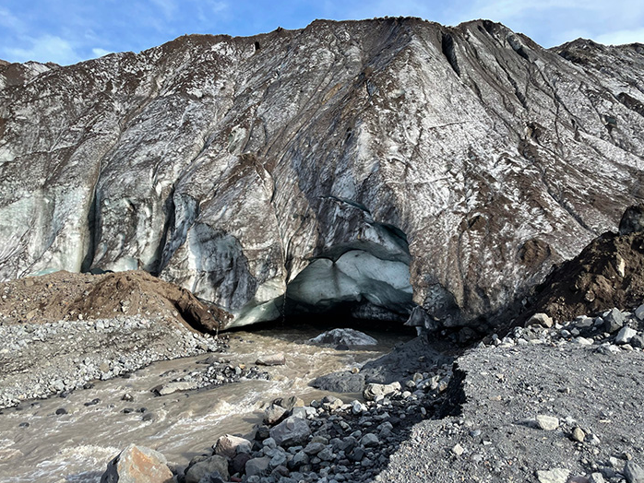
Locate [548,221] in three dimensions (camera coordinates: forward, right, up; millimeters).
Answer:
(17311, 8507, 747)

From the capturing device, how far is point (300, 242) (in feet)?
65.6

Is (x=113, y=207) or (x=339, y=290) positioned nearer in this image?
(x=339, y=290)

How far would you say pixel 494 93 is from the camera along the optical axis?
2664 centimetres

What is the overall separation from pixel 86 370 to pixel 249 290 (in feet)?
23.9

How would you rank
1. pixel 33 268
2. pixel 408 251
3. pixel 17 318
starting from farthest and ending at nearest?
1. pixel 33 268
2. pixel 408 251
3. pixel 17 318

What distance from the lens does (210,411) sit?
10.2m

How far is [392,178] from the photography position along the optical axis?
1969 cm

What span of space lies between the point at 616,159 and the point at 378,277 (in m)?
13.8

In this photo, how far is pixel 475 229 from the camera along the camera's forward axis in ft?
57.7

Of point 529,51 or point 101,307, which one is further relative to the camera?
point 529,51

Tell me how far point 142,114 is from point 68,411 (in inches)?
944

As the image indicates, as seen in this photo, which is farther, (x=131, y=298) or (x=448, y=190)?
(x=448, y=190)

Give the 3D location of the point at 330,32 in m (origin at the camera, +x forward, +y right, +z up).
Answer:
(34.26, 0.66, 15.54)

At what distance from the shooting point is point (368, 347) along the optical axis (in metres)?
16.1

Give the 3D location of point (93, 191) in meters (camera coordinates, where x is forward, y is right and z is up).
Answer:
(26.26, -12.86, 2.84)

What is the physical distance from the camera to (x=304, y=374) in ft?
42.2

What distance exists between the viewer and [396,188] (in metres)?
19.2

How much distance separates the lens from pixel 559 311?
1104 cm

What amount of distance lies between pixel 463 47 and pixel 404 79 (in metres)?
7.51

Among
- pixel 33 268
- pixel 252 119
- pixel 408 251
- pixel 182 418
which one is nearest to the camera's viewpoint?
pixel 182 418

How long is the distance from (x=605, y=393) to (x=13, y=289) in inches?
679

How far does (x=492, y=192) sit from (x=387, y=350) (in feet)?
27.4
